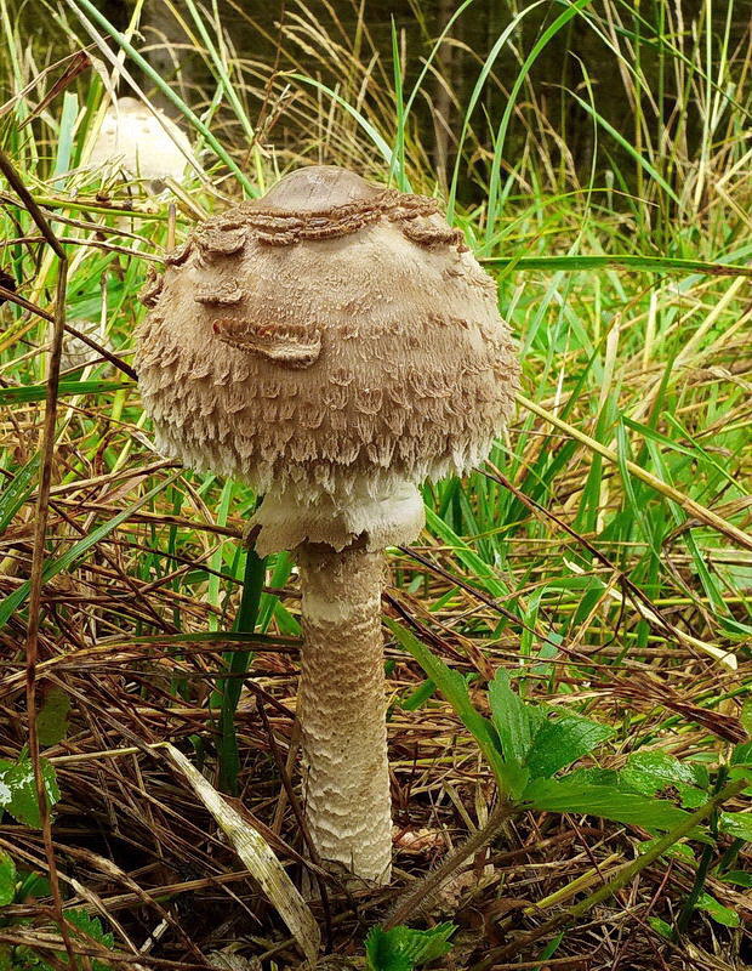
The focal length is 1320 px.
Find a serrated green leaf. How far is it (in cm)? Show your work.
Location: (603, 802)
Edges: (525, 789), (687, 817)
Size in the image = √((687 - 525)² + (817 - 789)²) = 164 px
True size ≈ 3.7 cm
Distance = focal length × true size / size in the image = 1320 × 3.7 / 164 = 29.8 cm
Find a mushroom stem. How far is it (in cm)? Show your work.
Location: (345, 708)
Edges: (330, 548), (357, 875)
Size in the image = √((357 - 330)² + (875 - 548)²) = 328 px
True size ≈ 9.3 cm
Distance = focal length × true size / size in the image = 1320 × 9.3 / 328 = 37.4 cm
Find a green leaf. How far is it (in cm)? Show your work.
Location: (454, 697)
Edges: (388, 618), (505, 790)
Size in the image = √((505 - 388)² + (790 - 618)²) = 208 px
True size ≈ 4.8 cm
Distance = focal length × true size / size in the image = 1320 × 4.8 / 208 = 30.5 cm
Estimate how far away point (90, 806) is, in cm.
38.8
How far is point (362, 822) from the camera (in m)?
0.381
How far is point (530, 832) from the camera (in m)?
0.409
